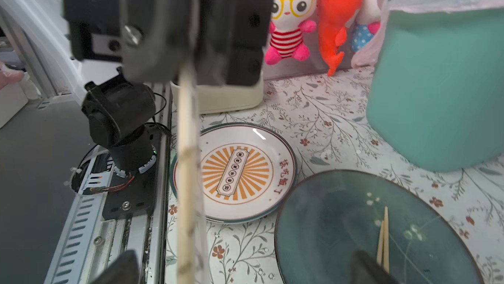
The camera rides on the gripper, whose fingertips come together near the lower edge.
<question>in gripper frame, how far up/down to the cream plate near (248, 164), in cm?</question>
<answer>down 15 cm</answer>
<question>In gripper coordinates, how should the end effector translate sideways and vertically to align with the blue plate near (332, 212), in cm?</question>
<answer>right 12 cm, down 16 cm</answer>
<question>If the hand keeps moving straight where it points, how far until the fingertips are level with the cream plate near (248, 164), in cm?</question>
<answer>28 cm</answer>
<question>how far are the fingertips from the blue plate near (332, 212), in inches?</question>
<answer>11 in</answer>
